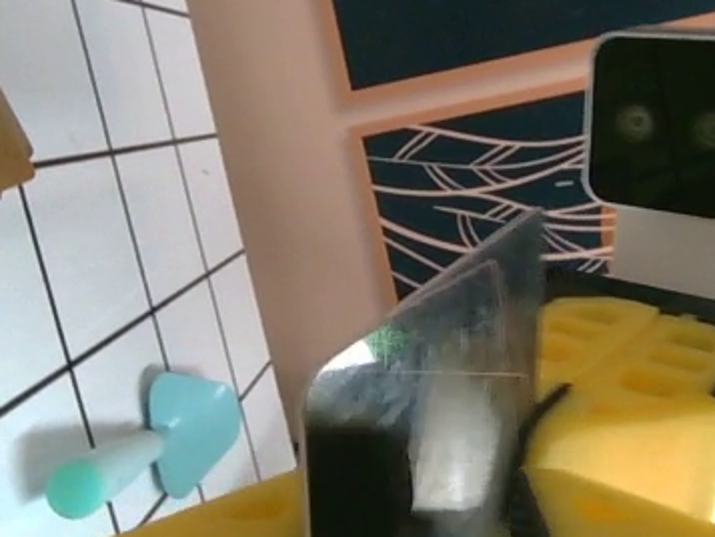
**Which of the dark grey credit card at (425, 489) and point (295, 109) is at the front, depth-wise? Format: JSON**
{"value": "dark grey credit card at (425, 489)"}

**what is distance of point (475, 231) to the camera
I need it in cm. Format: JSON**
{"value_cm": 72.4}

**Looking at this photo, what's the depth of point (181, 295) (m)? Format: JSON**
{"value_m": 0.552}

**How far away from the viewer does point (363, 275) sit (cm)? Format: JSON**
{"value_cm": 74.3}

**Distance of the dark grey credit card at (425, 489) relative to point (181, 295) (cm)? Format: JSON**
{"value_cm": 48.2}

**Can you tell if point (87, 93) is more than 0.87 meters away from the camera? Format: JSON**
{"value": false}

